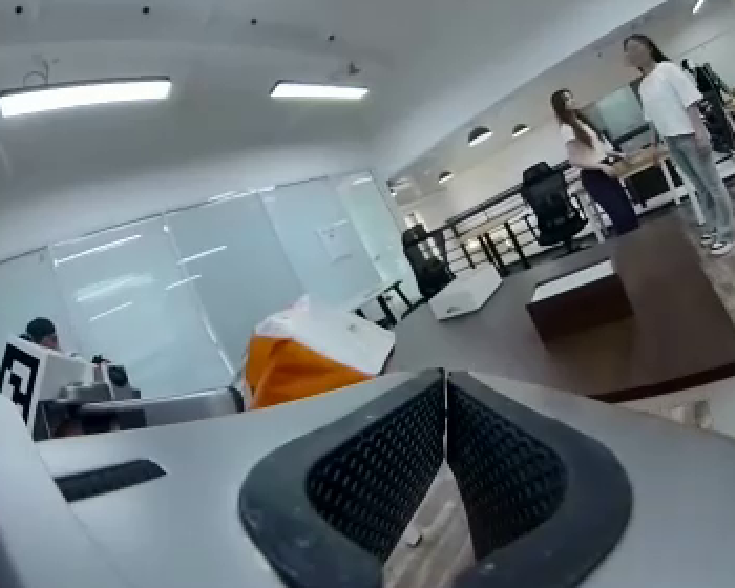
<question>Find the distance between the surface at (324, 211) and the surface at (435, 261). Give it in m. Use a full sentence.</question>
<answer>distance from the surface at (324, 211) to the surface at (435, 261) is roughly 1.90 metres</answer>
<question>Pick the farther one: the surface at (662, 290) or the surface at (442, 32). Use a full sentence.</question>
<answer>In terms of distance to the camera, between the surface at (662, 290) and the surface at (442, 32) the larger belongs to the surface at (442, 32).</answer>
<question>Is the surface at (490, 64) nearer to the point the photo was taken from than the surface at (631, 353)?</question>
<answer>no</answer>
